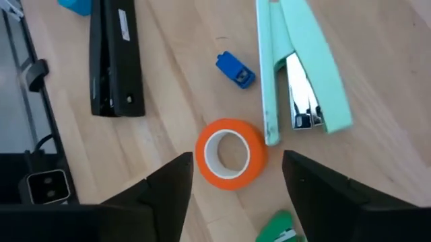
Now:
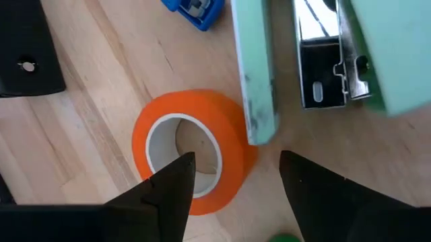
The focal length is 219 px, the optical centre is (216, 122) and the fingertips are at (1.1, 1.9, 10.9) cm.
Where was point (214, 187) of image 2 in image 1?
[242, 173]
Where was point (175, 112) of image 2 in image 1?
[226, 128]
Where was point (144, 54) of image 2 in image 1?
[204, 98]
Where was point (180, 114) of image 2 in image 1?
[229, 129]
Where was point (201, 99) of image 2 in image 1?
[241, 122]
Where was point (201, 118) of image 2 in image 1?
[240, 132]
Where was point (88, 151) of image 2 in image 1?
[152, 157]
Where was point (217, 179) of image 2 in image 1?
[245, 168]
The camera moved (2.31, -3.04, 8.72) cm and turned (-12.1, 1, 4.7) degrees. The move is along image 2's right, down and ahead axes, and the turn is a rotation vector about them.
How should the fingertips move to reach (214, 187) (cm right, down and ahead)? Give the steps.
Match in image 1: (242, 173)
Lens distortion: small
Without the rotation = (242, 173) rotated by (12.1, -1, -4.7) degrees = (240, 124)
Disparity in y = 124 − 187 = -63 px
Pixels from centre = 124 − 122 = 2 px
Depth = (focal length × move down − pixels from centre × move ahead) / disparity = (219 × (-3.04) − 2 × 8.72) / (-63) = (-665.76 − 17.44) / (-63) = -683.2 / (-63) = 10.8 cm
Right of the camera = (x − centre x) × depth / focal length = (214 − 216) × 10.8 / 219 = -0.1 cm
Down from the camera = (y − centre y) × depth / focal length = (187 − 122) × 10.8 / 219 = 3.2 cm
Offset = (right, down, depth) − fingertips = (-0.1, 3.2, 10.8) − (1.1, 1.9, 10.9) = (-1.2, 1.3, -0.1) cm
Would closing now pinch that exact spot? maybe
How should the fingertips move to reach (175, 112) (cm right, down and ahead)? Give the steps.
Match in image 1: (226, 128)
Lens distortion: small
Without the rotation = (226, 128) rotated by (12.1, -1, -4.7) degrees = (221, 81)
Disparity in x = 221 − 175 = 46 px
Pixels from centre = 221 − 216 = 5 px
Depth = (focal length × move right − pixels from centre × move ahead) / disparity = (219 × 2.31 − 5 × 8.72) / 46 = (505.89 − 43.6) / 46 = 462.29 / 46 = 10.0 cm
Right of the camera = (x − centre x) × depth / focal length = (175 − 216) × 10.0 / 219 = -1.9 cm
Down from the camera = (y − centre y) × depth / focal length = (112 − 122) × 10.0 / 219 = -0.5 cm
Offset = (right, down, depth) − fingertips = (-1.9, -0.5, 10.0) − (1.1, 1.9, 10.9) = (-3.0, -2.4, -0.9) cm
Would closing now pinch that exact spot? no
